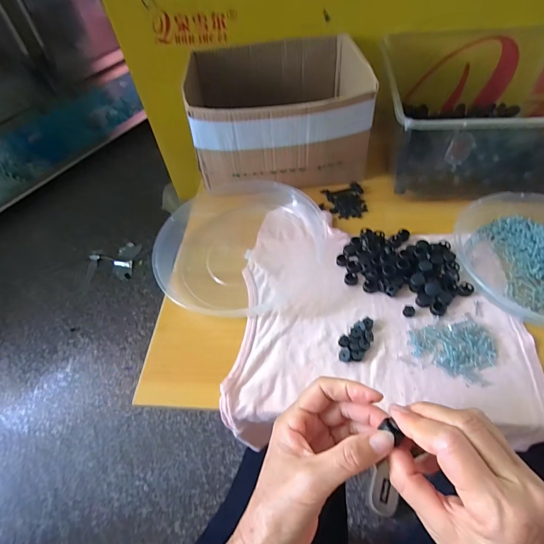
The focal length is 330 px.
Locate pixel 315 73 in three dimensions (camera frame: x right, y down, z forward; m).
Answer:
(0.080, -0.365, 0.610)

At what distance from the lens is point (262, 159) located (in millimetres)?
495

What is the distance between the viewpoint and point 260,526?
222 millimetres

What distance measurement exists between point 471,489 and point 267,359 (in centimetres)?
22.9

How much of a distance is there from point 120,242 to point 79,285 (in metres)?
0.21

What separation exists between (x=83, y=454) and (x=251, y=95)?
0.92 meters

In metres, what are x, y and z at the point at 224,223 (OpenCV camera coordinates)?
(-0.076, -0.078, 0.531)

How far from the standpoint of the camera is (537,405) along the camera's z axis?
1.089 feet

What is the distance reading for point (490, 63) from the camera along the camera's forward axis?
59.0cm

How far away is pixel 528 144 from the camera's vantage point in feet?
1.35

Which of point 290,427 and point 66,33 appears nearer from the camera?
point 290,427

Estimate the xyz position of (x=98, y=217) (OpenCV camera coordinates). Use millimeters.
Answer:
(-672, -210, 1285)

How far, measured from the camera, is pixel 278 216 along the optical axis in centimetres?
51.2

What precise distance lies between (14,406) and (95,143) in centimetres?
107.6

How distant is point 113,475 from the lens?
0.79 metres

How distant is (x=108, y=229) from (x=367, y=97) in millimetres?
1114

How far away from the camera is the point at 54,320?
1.06 meters

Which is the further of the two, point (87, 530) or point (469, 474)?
point (87, 530)

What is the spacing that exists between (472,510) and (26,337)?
1.22 m

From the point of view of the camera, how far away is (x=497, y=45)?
0.57 metres

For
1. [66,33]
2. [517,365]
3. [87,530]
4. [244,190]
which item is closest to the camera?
[517,365]

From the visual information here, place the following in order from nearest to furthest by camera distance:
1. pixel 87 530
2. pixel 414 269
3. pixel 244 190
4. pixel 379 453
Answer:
pixel 379 453 < pixel 414 269 < pixel 244 190 < pixel 87 530

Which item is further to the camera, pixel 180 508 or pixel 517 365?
pixel 180 508
